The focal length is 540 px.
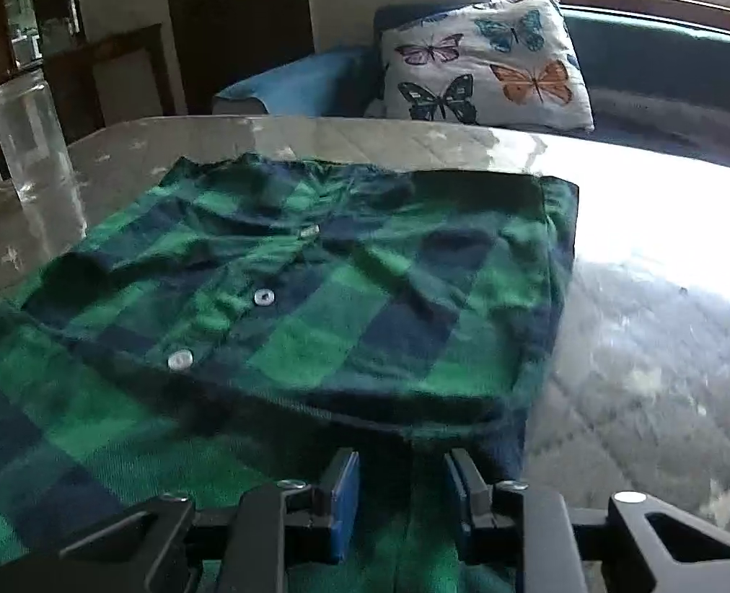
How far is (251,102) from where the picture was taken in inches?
56.40

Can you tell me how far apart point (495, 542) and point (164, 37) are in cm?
292.9

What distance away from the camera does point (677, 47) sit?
52.39 inches

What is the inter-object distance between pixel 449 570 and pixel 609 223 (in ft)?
0.90

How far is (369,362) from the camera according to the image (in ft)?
0.81

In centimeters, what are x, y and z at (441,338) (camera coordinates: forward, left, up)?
(25.6, -3.7, -2.0)

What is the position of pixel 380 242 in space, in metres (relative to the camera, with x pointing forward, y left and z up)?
(0.333, -0.009, 0.033)

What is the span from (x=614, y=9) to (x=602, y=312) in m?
1.99

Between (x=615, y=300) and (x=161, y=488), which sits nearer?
(x=161, y=488)

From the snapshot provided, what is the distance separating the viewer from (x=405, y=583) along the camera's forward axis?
0.460 ft

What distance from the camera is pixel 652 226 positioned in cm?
33.0

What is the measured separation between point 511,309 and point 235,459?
0.490 feet

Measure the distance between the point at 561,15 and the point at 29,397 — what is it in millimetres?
1714

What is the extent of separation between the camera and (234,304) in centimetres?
29.0

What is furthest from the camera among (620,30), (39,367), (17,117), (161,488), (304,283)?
(620,30)

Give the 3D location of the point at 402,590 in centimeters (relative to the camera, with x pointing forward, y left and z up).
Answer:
(13.8, -1.0, -8.4)

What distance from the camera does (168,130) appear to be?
2.195 ft

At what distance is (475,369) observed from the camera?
0.760ft

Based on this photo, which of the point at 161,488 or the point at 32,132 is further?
the point at 32,132

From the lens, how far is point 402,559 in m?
0.15

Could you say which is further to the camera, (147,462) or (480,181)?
(480,181)

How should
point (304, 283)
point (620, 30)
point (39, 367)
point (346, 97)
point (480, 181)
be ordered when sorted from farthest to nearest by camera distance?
point (346, 97), point (620, 30), point (480, 181), point (304, 283), point (39, 367)

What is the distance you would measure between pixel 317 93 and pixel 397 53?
281 millimetres
